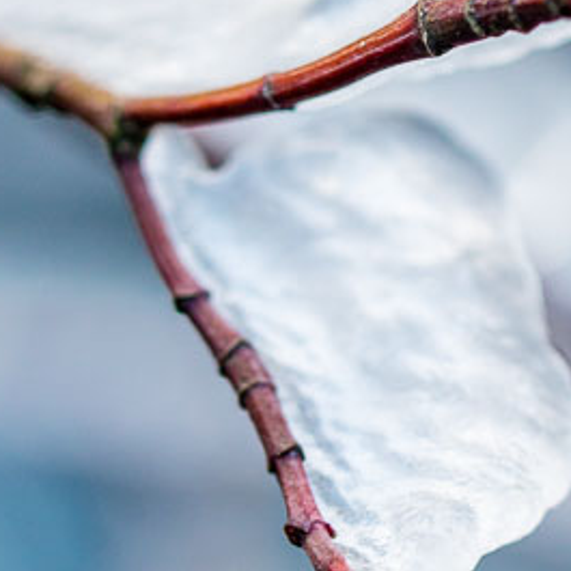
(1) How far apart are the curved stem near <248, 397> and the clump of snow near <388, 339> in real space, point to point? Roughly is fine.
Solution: Approx. 14 millimeters
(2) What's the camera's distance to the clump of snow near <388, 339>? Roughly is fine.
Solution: Approx. 160 millimeters
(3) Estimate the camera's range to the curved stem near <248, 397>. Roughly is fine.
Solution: Approx. 151 millimeters
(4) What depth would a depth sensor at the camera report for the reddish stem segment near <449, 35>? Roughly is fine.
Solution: Approx. 140 millimeters
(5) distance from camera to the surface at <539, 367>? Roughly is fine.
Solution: Approx. 156 millimeters
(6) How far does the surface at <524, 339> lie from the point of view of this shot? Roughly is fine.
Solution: Approx. 157 millimeters
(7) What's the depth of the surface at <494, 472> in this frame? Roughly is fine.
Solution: Approx. 149 millimeters
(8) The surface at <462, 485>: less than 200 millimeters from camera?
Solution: Yes
